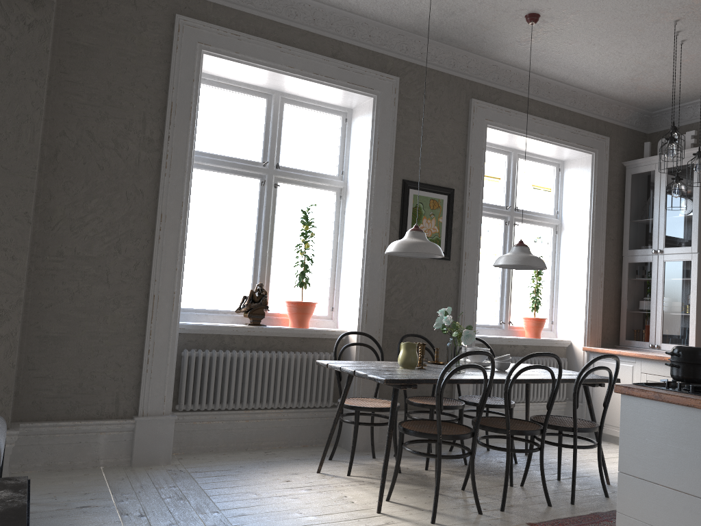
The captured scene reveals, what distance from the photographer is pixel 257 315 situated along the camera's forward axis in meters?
4.53

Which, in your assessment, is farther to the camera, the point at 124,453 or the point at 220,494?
the point at 124,453

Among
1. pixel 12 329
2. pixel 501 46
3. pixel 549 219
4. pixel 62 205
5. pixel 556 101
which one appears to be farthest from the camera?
pixel 549 219

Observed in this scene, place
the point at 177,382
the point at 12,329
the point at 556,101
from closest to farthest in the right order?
the point at 12,329 < the point at 177,382 < the point at 556,101

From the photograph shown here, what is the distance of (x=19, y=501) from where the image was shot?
7.49 feet

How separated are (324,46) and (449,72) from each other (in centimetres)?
118

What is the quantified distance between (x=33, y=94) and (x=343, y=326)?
8.77ft

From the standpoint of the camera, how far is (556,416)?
4168mm

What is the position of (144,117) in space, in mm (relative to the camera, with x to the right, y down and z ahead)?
(-1525, -954, 3975)

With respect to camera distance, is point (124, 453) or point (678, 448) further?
point (124, 453)

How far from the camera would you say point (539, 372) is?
4.22 meters

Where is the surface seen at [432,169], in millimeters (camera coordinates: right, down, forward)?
(474, -786, 5102)

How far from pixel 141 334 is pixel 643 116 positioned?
5338 mm

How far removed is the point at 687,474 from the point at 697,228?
3.82 m

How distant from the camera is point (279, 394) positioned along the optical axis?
15.0 ft

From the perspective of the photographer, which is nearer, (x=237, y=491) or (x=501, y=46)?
(x=237, y=491)

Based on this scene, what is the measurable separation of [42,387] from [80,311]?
494 millimetres

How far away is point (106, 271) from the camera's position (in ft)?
12.6

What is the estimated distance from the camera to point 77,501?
3.15 metres

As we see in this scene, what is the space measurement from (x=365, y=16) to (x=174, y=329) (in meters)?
2.70

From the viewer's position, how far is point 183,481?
3.60 metres

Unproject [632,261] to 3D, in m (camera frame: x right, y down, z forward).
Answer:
(2.56, -0.01, 6.05)

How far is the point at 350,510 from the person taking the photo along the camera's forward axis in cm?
329
